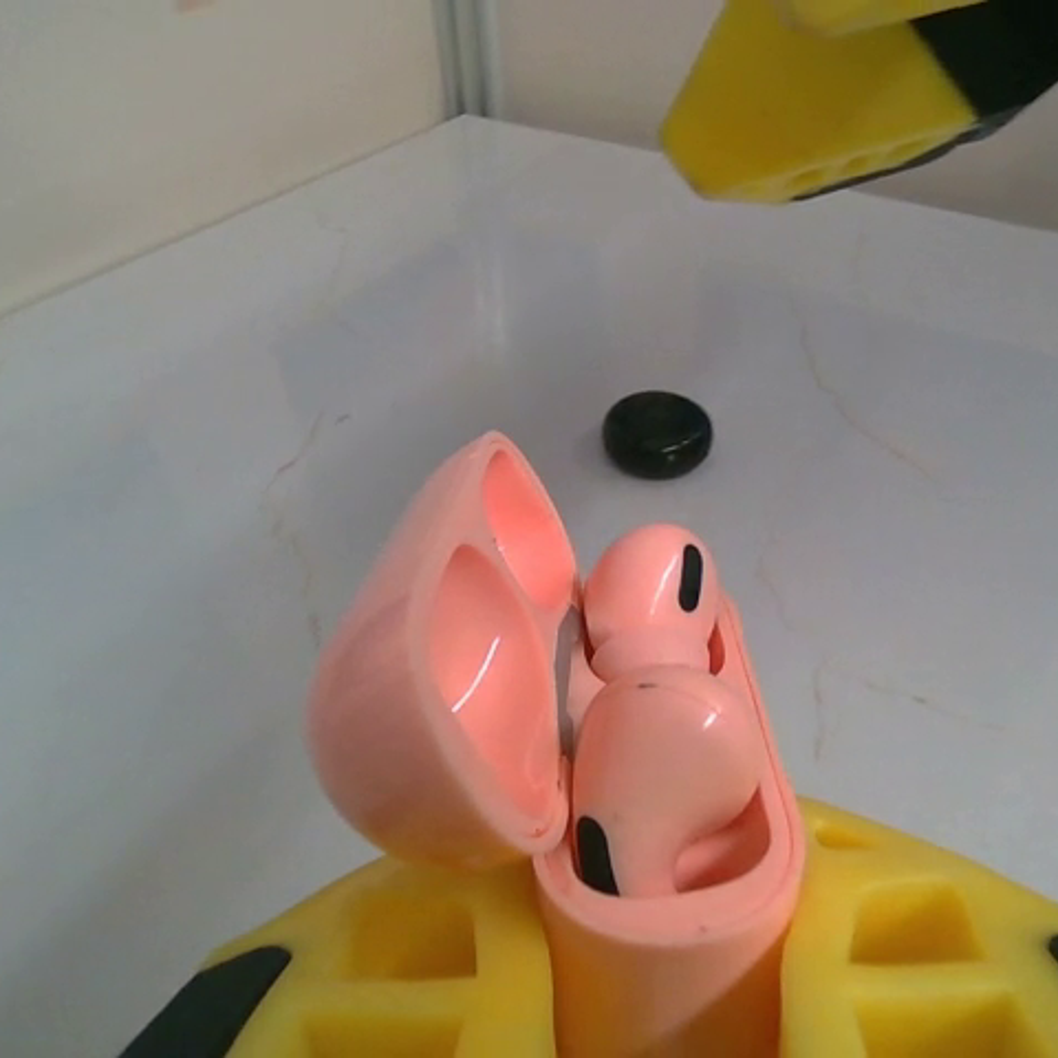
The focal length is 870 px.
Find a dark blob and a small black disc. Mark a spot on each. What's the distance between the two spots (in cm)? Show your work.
Dark blob: at (594, 849), depth ≈ 6.6 cm
Small black disc: at (657, 435), depth ≈ 37.2 cm
Difference in the image plane ≈ 6.3 cm
Depth difference = 37.2 - 6.6 = 30.6 cm
Straight-line distance = √(difference in the image plane² + depth difference²) = √(6.3² + 30.6²) = 31.2 cm
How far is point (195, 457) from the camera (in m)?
0.382
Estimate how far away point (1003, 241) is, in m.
0.582
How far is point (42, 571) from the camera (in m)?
0.327
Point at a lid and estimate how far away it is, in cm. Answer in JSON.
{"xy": [437, 732], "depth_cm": 5.7}
